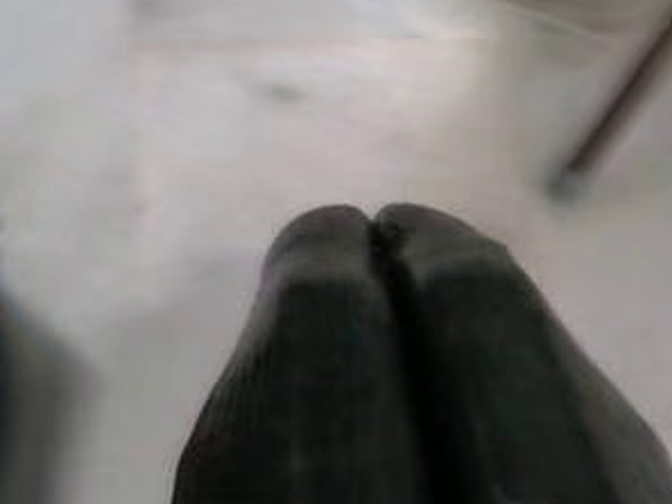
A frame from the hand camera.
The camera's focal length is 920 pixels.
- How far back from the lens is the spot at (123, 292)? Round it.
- 30 inches
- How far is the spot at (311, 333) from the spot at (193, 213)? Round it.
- 28 inches
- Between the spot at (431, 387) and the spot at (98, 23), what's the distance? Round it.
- 32 inches
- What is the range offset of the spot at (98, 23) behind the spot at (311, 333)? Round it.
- 30 inches
